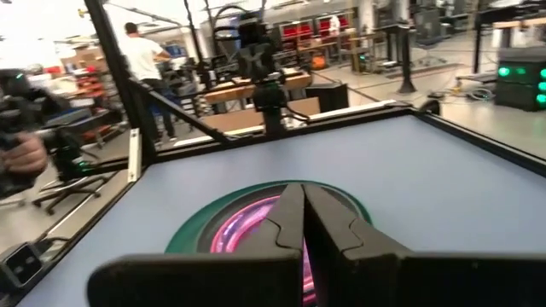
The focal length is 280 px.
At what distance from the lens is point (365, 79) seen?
4713mm

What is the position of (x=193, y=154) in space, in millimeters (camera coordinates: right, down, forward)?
(-231, 1, 803)

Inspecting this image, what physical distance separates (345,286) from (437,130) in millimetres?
690

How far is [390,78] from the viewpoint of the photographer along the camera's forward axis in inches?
180.33

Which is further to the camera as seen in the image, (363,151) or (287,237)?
(363,151)

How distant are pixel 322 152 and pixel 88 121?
2.356ft

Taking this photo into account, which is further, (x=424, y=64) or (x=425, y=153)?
(x=424, y=64)

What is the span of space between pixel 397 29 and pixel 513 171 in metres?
4.541

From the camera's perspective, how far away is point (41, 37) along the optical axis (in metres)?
3.683

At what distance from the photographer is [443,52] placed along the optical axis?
15.339 feet

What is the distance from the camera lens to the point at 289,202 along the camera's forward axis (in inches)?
3.39

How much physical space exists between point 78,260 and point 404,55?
15.085ft

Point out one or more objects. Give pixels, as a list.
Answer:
- person (141, 55)

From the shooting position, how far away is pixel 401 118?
2.512 feet

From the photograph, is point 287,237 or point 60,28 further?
point 60,28

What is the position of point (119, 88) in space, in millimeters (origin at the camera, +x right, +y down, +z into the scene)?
(-410, -178, 736)

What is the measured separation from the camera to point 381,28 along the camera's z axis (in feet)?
14.818

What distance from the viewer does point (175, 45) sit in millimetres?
3842
